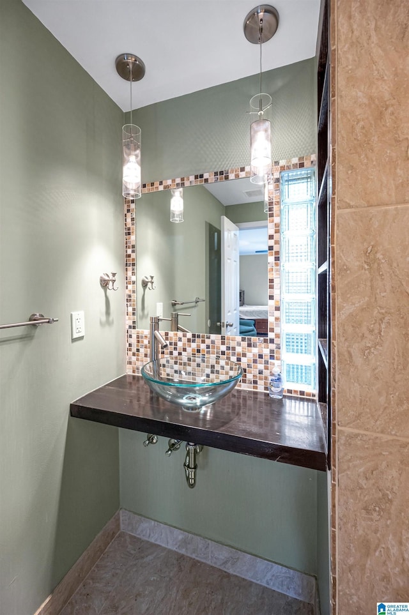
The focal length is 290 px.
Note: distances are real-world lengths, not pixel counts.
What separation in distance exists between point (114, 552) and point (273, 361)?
137cm

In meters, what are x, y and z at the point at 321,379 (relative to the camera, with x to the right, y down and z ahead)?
(0.50, 0.31, 1.22)

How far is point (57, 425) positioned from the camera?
1257 millimetres

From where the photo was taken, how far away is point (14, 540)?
1.06 meters

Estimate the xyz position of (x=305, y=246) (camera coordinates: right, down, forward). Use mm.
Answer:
(464, -283, 1321)

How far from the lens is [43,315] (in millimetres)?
1171

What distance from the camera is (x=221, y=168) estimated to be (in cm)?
148

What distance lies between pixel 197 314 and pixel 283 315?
1.48ft

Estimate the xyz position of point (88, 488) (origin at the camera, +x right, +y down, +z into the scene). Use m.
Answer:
(-0.59, 0.92, 1.45)

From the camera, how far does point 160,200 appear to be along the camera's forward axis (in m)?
1.64

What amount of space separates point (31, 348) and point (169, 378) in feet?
2.20

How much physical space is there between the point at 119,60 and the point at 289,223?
1093 millimetres

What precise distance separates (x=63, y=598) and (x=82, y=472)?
1.66ft

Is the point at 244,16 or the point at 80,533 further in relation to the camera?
the point at 80,533

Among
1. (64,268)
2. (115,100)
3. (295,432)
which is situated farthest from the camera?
(115,100)

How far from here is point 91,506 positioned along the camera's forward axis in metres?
1.47

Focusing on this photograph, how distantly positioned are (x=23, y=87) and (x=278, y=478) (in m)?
1.97

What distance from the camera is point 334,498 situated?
2.27ft

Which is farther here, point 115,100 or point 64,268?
point 115,100

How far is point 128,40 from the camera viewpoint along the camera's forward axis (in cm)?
124

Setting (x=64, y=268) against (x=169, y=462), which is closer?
(x=64, y=268)

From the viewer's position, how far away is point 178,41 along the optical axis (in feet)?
4.09

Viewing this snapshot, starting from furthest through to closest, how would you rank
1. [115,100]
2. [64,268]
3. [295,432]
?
[115,100], [64,268], [295,432]
